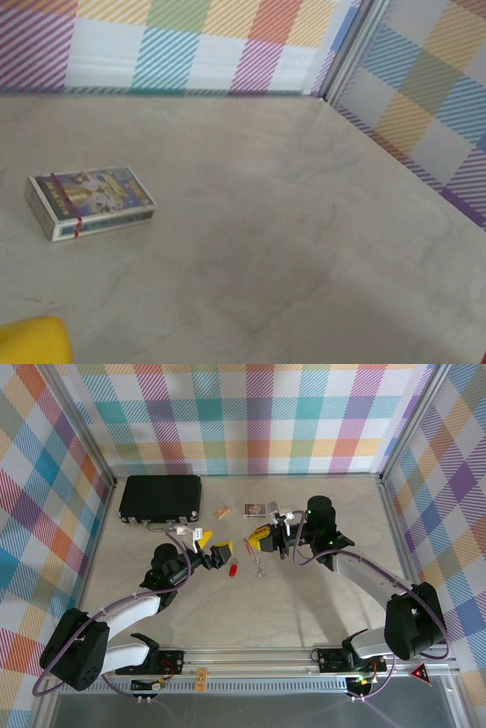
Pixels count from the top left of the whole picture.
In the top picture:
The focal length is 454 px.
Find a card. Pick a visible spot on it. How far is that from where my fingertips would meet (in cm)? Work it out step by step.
Where the fingertips would meet: pixel (292, 341), depth ≈ 9.3 cm
Card: pixel (89, 204), depth ≈ 36.4 cm
Forward = object depth - fingertip depth = 36.4 - 9.3 = 27.1 cm
Right of the fingertips ≈ -16.2 cm
Down from the fingertips ≈ -0.8 cm
Distance = √(forward² + right² + down²) = √(27.1² + (-16.2)² + (-0.8)²) = 31.6 cm
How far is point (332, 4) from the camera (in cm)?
78.4
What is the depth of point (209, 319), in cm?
34.4
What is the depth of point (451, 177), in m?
0.79
